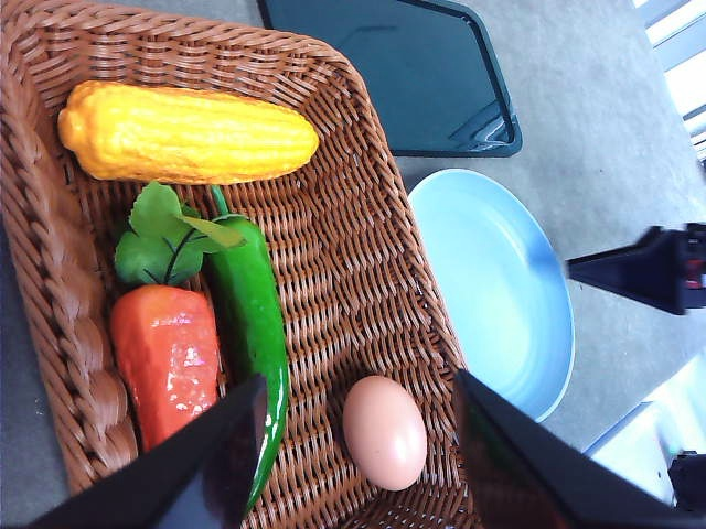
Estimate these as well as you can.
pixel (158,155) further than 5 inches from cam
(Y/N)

Y

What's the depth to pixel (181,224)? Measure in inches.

8.3 inches

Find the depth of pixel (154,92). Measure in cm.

22.7 centimetres

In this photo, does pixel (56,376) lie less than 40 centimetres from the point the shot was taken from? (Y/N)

Y

